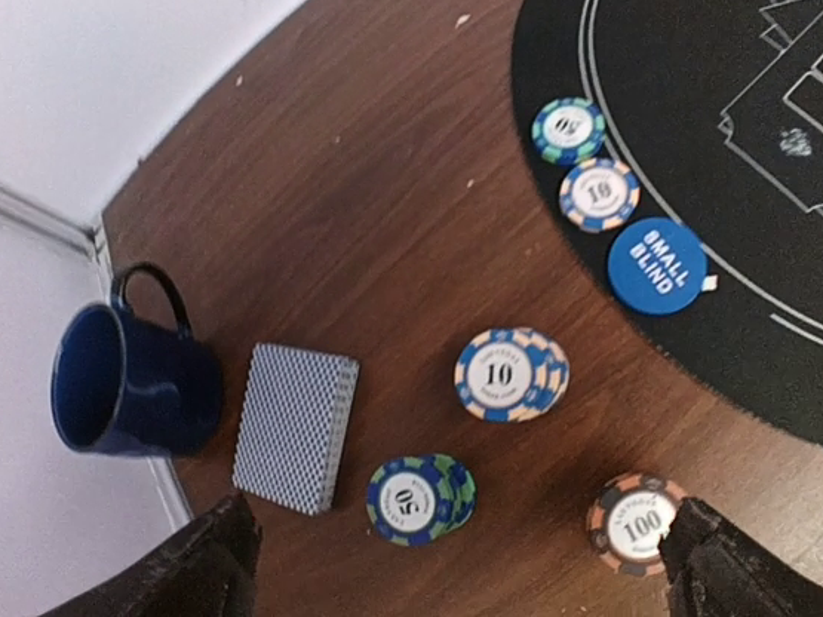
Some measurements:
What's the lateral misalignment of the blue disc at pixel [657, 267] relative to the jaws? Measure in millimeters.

94 millimetres right.

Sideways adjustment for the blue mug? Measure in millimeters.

Close to 171 millimetres left.

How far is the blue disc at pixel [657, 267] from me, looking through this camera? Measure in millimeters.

It's roughly 225 millimetres from the lens.

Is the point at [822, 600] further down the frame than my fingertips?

Yes.

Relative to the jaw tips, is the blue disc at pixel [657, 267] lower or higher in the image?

The blue disc at pixel [657, 267] is higher in the image.

